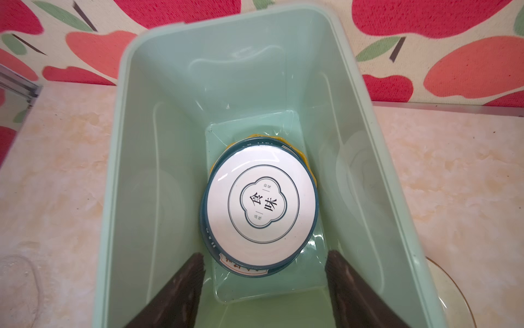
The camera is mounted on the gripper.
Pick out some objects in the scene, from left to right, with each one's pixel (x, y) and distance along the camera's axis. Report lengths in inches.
light green plastic bin: [186, 93], 11.7 in
white plate: [262, 201], 11.7 in

